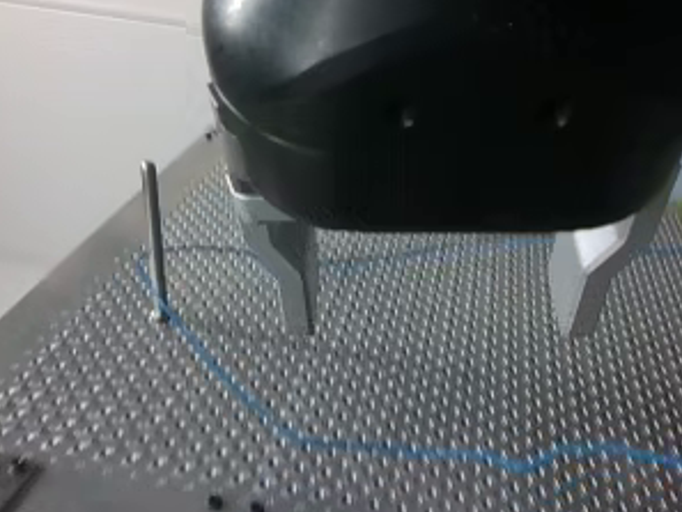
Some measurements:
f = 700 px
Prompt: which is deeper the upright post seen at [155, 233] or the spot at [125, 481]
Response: upright post seen at [155, 233]

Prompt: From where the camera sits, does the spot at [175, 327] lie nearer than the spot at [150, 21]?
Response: yes

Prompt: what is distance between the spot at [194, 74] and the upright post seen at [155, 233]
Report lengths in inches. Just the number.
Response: 39.7

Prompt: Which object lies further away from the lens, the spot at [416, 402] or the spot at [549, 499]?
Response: spot at [416, 402]

